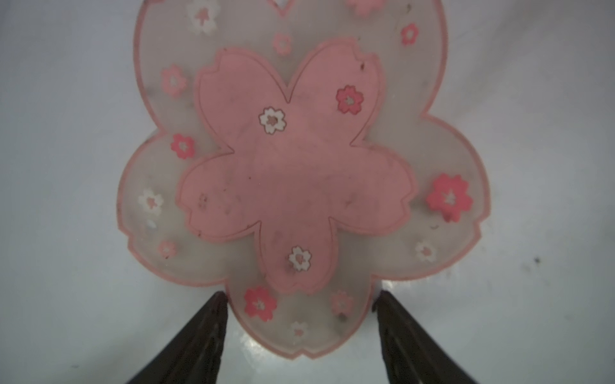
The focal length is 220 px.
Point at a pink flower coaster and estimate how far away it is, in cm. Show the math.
Pixel: (299, 187)
Edges: (121, 179), (486, 179)
Span in pixels = 486 − 121 = 365 px
Actual span ≈ 15.7 cm
Depth = focal length × actual span ÷ span in pixels = 220 × 15.7 ÷ 365 = 9.5 cm
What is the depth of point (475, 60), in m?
0.08
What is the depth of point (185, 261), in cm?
9.9
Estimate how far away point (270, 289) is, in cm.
9.8
